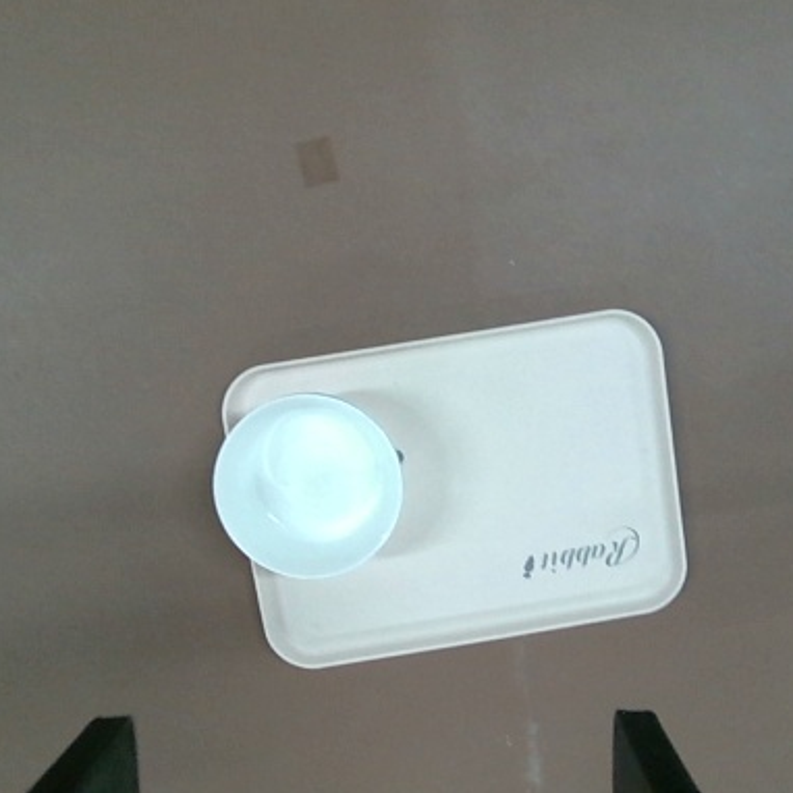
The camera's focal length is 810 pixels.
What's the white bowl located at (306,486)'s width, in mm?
Around 119 mm, I'd say.
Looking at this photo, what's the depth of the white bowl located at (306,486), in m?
The depth is 0.551 m.
